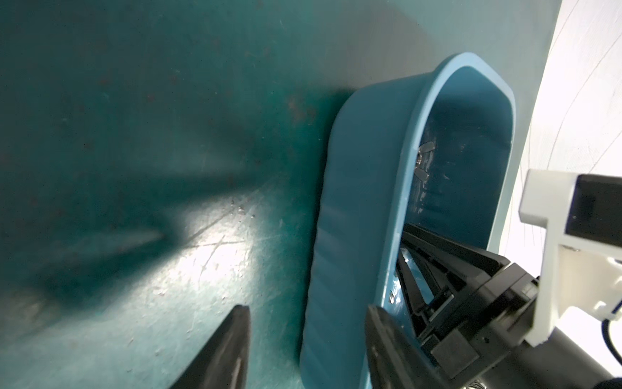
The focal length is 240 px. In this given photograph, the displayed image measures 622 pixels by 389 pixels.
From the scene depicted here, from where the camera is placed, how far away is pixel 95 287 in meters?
0.093

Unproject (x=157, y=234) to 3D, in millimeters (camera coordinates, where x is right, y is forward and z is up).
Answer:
(-65, 103, -16)

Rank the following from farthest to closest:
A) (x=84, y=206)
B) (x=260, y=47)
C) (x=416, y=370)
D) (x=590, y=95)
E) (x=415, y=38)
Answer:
1. (x=590, y=95)
2. (x=415, y=38)
3. (x=260, y=47)
4. (x=84, y=206)
5. (x=416, y=370)

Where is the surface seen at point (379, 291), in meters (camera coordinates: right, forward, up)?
(0.031, 0.110, -0.041)

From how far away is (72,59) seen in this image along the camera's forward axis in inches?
2.94

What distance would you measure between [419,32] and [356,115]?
0.118 m

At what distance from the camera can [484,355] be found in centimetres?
14.5

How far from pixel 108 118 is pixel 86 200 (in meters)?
0.028

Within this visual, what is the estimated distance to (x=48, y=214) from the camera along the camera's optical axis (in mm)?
80

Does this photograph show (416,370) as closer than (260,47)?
Yes

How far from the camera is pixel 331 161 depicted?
0.143 metres

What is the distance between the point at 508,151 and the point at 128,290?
0.261 meters

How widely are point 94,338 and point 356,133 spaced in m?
0.141

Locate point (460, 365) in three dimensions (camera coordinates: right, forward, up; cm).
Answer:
(9.2, 15.1, -9.8)

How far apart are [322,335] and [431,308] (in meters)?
0.086

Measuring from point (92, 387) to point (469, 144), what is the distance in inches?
10.99

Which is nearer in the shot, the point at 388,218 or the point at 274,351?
the point at 388,218

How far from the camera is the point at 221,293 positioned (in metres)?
0.129

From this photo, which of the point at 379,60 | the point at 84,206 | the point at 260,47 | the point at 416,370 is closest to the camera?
the point at 416,370

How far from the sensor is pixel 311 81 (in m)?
0.134

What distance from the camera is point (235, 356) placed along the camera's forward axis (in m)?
0.079

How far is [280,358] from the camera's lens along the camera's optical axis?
0.170 metres
